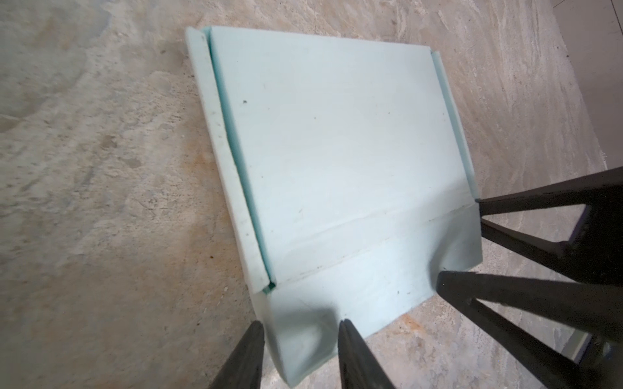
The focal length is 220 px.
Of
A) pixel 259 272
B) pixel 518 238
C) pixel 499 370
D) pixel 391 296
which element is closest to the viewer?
pixel 259 272

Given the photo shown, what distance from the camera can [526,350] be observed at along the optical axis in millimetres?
99

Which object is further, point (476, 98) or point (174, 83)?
point (476, 98)

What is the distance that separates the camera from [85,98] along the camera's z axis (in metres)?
0.103

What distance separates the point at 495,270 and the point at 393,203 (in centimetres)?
18.1

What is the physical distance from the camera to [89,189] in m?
0.099

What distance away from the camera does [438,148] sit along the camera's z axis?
0.455 feet

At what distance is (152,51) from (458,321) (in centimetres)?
27.9

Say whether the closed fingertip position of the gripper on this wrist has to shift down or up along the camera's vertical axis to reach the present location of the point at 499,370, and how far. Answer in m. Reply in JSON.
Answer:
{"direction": "down", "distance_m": 0.087}

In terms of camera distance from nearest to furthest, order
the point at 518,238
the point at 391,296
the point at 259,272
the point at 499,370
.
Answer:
the point at 259,272 < the point at 391,296 < the point at 518,238 < the point at 499,370

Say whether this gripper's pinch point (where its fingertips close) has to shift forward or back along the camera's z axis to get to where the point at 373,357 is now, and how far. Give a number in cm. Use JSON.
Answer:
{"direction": "back", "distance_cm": 2.4}

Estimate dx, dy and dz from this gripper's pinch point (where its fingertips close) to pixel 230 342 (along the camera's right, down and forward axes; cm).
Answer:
(-3.6, 1.5, 1.9)

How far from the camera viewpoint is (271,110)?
0.095 m

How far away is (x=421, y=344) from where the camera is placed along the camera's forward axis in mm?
164

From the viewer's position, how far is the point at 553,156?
298 millimetres

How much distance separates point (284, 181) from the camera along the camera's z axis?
0.093 meters

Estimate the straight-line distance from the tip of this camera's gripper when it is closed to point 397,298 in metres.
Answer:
0.055

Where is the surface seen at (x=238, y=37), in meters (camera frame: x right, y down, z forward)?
(-0.027, -0.068, 0.094)

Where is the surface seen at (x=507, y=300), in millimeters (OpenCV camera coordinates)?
(92, 39, 97)

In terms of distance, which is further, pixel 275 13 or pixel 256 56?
pixel 275 13

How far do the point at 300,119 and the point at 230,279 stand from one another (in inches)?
3.34

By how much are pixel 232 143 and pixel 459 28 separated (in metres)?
0.306

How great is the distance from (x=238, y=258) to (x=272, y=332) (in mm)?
45

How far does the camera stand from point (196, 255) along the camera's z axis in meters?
0.112

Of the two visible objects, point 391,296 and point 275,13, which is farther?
point 275,13

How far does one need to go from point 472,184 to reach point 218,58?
0.168m

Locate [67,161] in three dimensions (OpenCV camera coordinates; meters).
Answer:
(-0.105, -0.019, 0.098)
